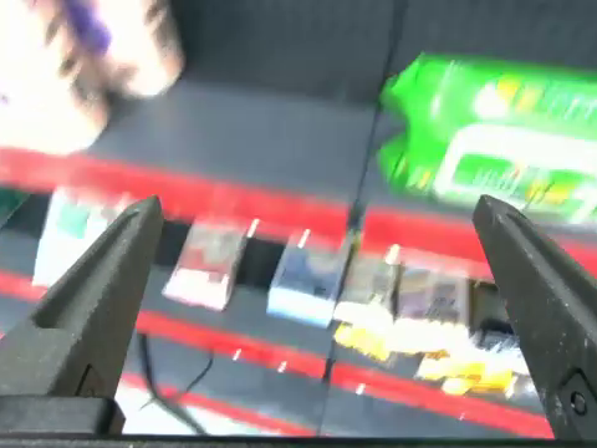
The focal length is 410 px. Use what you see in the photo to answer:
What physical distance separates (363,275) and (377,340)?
0.114 m

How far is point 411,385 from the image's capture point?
0.657 metres

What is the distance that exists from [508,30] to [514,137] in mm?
282

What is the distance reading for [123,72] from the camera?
1.445 feet

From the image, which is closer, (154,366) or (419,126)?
(419,126)

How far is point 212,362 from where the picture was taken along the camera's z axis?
105.7 centimetres

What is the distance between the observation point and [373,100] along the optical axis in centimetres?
44.9

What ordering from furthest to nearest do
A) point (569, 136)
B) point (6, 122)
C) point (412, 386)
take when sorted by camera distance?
point (412, 386) → point (6, 122) → point (569, 136)

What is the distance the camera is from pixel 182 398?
3.422 feet

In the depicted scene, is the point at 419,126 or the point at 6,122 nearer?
the point at 419,126

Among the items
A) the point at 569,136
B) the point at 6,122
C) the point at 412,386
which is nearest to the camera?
the point at 569,136

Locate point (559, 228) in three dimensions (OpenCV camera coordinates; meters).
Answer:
(0.206, 0.004, 0.331)

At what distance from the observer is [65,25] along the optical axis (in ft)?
1.179

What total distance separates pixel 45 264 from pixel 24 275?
70 millimetres

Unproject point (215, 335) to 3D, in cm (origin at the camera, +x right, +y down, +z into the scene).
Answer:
(-14.9, 19.9, 72.1)

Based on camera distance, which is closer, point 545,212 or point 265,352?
point 545,212

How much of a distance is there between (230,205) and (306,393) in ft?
2.566

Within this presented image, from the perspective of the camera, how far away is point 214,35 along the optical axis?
52.6 cm

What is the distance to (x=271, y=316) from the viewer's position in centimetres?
73.2

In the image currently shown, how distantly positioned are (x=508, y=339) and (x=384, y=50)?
0.436 m

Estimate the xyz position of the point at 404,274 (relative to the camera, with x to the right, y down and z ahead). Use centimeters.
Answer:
(18.7, 9.1, 73.6)

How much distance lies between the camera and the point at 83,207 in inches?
30.85

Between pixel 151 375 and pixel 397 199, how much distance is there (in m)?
0.936
